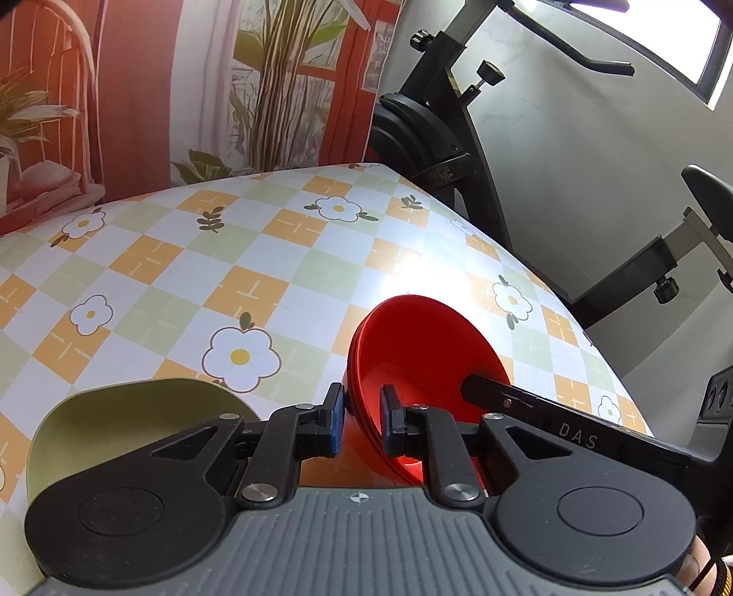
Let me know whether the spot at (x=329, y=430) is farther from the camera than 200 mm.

no

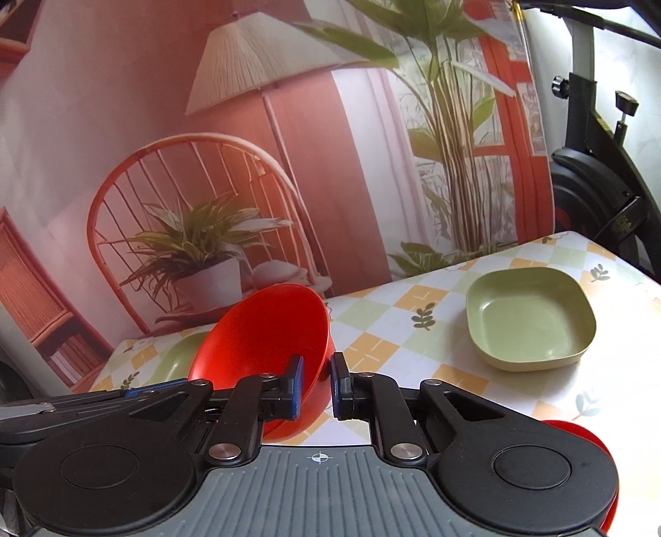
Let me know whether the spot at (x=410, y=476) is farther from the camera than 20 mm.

yes

